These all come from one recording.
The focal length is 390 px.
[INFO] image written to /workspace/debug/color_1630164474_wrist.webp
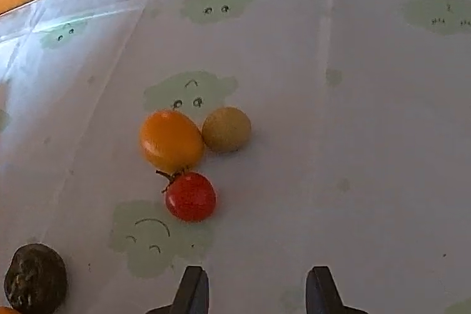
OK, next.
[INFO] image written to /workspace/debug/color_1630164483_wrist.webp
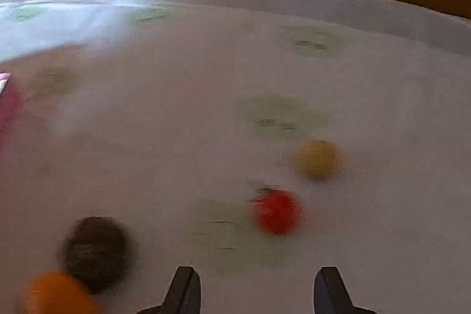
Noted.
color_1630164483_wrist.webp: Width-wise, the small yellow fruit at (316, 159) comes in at 1.1 in.
